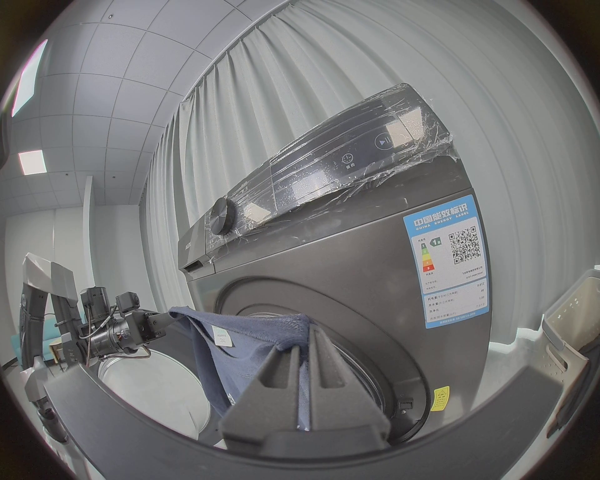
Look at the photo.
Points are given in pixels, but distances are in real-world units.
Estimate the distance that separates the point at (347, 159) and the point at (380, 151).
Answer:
It comes to 1.2 in.
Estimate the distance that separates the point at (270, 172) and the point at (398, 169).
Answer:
Around 5.8 in, point to point.
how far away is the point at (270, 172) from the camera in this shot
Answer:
Its depth is about 7.8 in.
